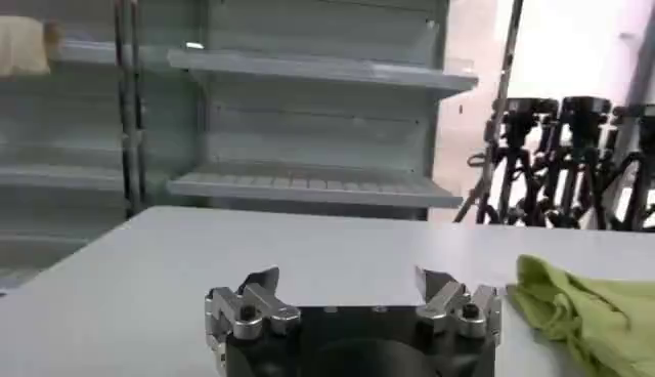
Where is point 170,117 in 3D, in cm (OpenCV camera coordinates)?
(-48.7, -23.2, 103.6)

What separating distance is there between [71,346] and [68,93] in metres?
1.382

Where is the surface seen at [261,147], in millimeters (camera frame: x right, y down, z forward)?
(-265, -181, 1338)

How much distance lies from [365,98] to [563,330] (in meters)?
1.154

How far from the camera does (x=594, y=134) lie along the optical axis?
1.211 m

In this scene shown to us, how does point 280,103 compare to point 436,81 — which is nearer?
point 436,81

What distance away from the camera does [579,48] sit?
5.124 ft

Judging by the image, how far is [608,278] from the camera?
42.0 centimetres

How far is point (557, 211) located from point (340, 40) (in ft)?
3.423

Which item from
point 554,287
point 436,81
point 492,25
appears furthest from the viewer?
point 492,25

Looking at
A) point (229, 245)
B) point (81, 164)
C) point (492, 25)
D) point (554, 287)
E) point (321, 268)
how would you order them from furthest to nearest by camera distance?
point (492, 25) → point (81, 164) → point (229, 245) → point (321, 268) → point (554, 287)

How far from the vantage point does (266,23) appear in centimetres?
127.1

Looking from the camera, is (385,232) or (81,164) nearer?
(385,232)

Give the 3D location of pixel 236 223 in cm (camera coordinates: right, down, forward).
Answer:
(-14.1, 4.8, 51.9)

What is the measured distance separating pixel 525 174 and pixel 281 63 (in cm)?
89.6

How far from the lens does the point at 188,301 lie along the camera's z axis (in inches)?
12.13

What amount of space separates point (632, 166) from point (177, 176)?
6.055 ft

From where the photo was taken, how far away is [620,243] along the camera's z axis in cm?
55.8

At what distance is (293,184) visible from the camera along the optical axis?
1.074 metres

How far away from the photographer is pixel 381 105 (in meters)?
1.331

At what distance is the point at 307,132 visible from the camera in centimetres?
133.8

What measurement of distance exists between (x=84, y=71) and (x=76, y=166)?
0.398 metres

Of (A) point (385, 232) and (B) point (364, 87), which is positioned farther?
(B) point (364, 87)
